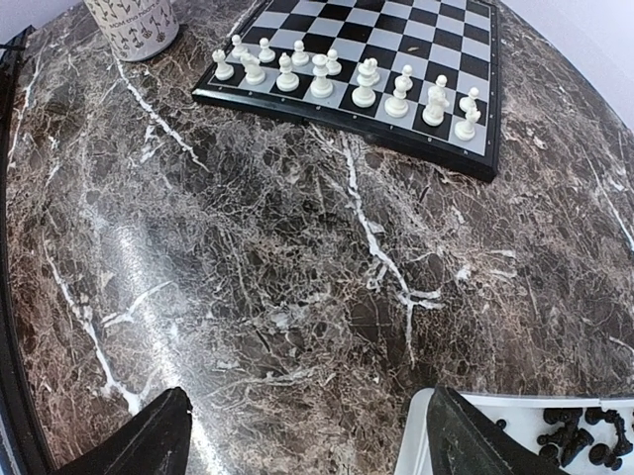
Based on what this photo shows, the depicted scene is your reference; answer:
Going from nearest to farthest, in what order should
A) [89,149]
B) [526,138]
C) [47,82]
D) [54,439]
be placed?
[54,439] → [526,138] → [89,149] → [47,82]

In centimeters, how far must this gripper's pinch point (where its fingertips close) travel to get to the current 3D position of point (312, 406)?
13.0

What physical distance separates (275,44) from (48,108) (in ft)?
1.004

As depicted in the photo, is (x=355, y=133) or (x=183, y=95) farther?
(x=183, y=95)

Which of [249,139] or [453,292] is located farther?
[249,139]

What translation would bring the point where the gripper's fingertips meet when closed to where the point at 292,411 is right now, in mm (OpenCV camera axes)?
(-11, 64, 114)

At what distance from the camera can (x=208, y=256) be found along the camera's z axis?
24.8cm

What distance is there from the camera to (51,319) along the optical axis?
23.6 cm

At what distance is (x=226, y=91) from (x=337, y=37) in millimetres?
126

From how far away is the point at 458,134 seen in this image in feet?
0.837

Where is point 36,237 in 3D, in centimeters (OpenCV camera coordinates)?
(-27.1, 0.0, 26.4)

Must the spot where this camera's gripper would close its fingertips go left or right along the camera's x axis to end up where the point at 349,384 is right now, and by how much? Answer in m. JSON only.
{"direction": "right", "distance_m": 0.027}

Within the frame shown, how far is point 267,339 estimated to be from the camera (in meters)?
0.226

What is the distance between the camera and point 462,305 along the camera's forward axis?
225mm

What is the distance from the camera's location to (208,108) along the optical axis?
298 mm

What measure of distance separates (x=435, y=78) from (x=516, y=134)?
3.72 inches

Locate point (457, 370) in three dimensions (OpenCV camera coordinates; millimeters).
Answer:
(104, 93, 210)

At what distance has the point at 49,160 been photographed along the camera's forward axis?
0.296 meters

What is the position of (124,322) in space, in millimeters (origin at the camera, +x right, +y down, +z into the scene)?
(-144, 66, 234)

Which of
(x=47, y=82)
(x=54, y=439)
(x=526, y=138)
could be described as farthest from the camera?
(x=47, y=82)

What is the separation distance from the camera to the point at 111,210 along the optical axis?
0.878 feet

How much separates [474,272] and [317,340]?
0.412 ft

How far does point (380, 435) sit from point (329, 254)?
13.4 cm

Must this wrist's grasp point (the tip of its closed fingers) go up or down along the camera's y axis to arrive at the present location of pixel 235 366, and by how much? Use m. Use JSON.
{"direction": "down", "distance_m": 0.037}

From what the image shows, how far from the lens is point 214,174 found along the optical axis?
272mm

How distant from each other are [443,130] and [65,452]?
42.2 centimetres
